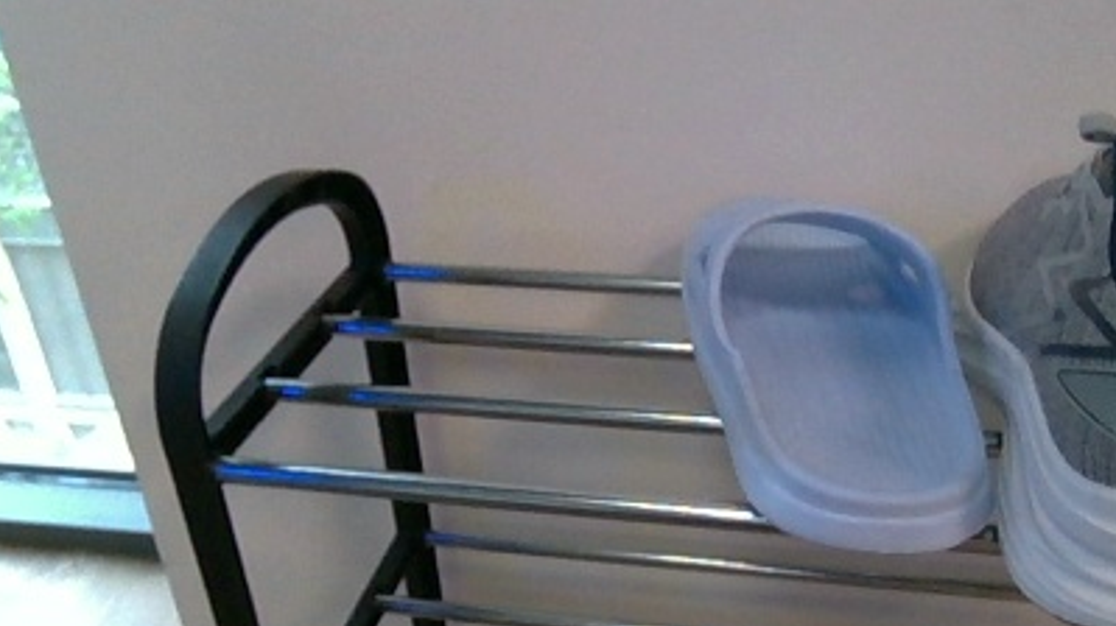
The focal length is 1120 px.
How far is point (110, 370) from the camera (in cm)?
62.8
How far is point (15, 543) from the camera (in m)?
1.233
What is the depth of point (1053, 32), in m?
0.461
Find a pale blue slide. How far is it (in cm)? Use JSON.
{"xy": [818, 311], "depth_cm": 45.0}
